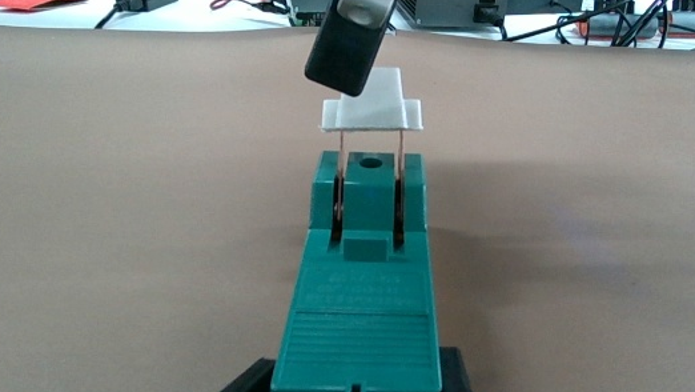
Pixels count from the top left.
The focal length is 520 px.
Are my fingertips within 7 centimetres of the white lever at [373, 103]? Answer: No
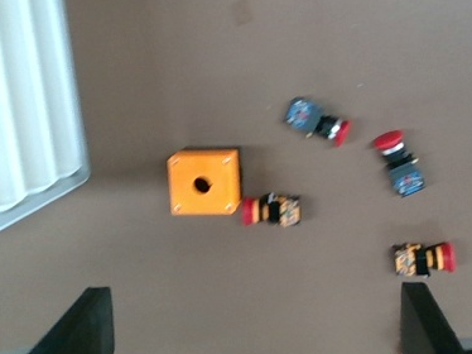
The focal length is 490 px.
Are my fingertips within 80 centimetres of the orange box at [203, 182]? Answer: Yes
